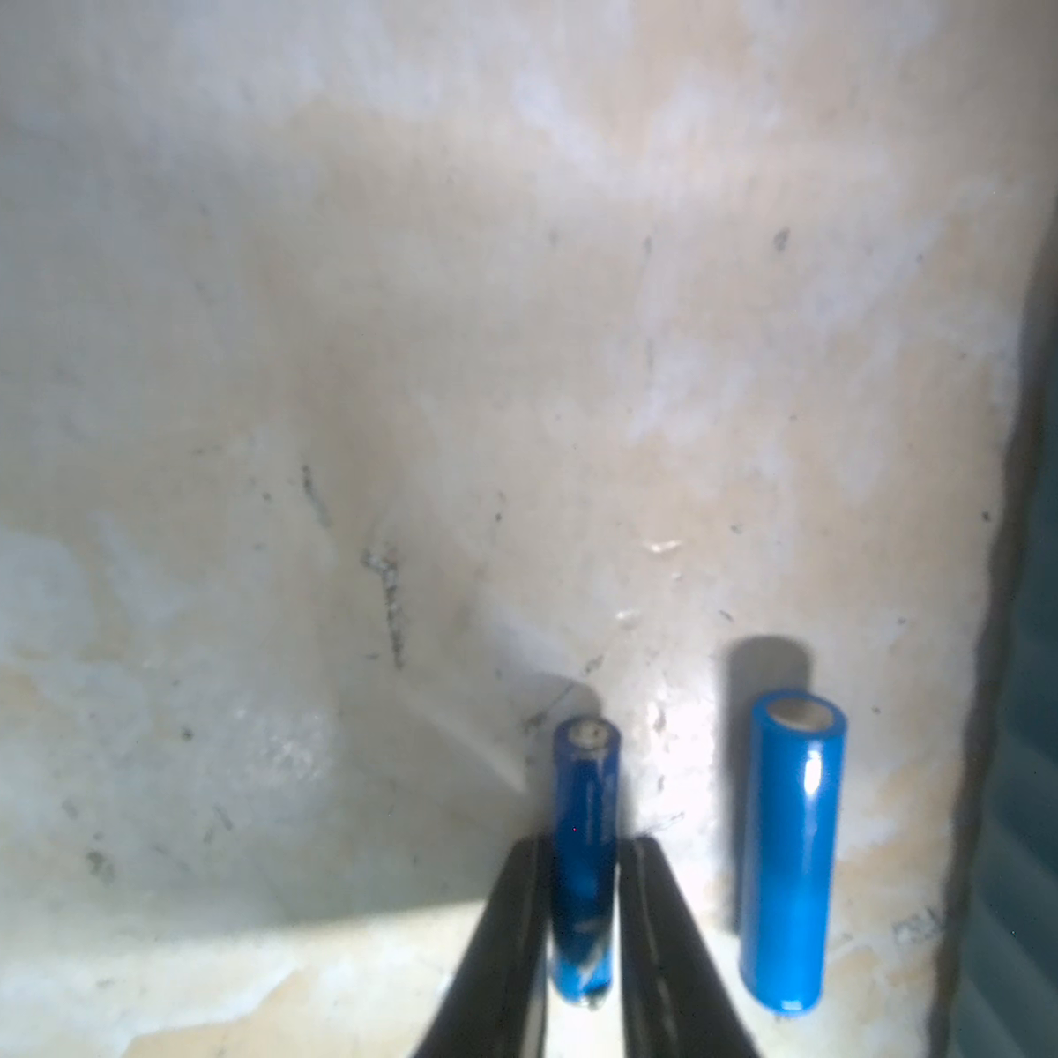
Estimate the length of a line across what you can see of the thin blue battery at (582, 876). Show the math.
True span ≈ 4.1 cm
Endpoints: (579, 1002), (587, 716)
Span in pixels = sqrt((587 - 579)^2 + (1002 - 716)^2) = 286 px
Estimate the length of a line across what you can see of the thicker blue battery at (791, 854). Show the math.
True span ≈ 1.4 cm
Endpoints: (742, 850), (833, 858)
Span in pixels = sqrt((833 - 742)^2 + (858 - 850)^2) = 91 px
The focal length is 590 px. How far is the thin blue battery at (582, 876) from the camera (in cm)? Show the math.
Distance = focal length * true span / span in pixels = 590 * 4.1 / 286 = 8.5 cm
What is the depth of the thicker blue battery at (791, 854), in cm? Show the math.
Distance = focal length * true span / span in pixels = 590 * 1.4 / 91 = 9.1 cm
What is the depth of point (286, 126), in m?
0.069
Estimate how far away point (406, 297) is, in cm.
7.5
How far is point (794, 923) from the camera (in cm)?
9.3
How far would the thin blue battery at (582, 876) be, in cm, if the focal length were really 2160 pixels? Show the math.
Distance = focal length * true span / span in pixels = 2160 * 4.1 / 286 = 31.0 cm
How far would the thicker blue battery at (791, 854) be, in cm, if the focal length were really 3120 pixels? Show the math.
Distance = focal length * true span / span in pixels = 3120 * 1.4 / 91 = 48.0 cm
